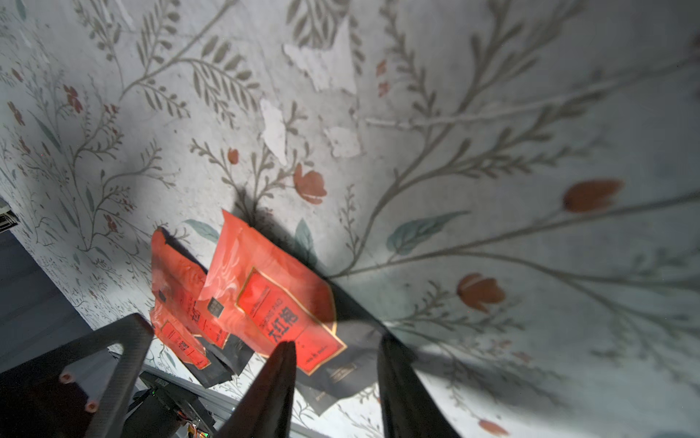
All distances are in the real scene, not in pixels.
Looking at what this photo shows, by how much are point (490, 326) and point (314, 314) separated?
6.2cm

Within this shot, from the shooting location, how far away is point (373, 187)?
7.0cm

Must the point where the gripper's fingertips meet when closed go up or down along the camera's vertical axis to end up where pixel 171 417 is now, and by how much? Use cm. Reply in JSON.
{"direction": "down", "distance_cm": 22.3}

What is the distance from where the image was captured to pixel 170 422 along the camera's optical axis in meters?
0.352

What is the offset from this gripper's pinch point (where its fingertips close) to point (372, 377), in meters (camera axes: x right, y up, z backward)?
(0.014, -0.016, -0.012)

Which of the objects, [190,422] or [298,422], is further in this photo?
[190,422]

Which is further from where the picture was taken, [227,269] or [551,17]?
[227,269]

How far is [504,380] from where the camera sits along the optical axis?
7.8cm

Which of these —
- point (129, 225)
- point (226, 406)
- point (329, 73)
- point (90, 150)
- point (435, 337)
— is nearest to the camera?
point (329, 73)

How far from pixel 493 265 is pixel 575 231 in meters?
0.018

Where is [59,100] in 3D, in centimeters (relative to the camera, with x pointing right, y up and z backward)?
(-15.6, 5.9, -13.6)

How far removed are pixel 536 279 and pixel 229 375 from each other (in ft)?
0.745

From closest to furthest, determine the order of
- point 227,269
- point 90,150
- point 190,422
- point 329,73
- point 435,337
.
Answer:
point 329,73 < point 435,337 < point 227,269 < point 90,150 < point 190,422

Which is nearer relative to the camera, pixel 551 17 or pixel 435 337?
pixel 551 17

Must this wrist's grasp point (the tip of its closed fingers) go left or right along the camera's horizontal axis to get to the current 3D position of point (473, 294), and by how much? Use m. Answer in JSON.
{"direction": "right", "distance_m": 0.038}

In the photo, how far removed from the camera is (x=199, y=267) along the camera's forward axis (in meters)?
0.141

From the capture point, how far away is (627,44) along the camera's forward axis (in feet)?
0.127

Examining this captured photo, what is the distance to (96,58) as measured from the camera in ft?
0.343

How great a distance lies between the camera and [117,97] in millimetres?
110

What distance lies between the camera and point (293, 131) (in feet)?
0.244

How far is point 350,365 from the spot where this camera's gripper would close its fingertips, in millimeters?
17

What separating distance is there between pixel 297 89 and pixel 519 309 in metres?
0.082

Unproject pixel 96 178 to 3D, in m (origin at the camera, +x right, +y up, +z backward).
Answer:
(-0.158, 0.022, -0.159)

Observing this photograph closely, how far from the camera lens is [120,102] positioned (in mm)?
110

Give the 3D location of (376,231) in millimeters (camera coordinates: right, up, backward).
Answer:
(11, -5, -76)

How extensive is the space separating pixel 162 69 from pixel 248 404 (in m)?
0.107
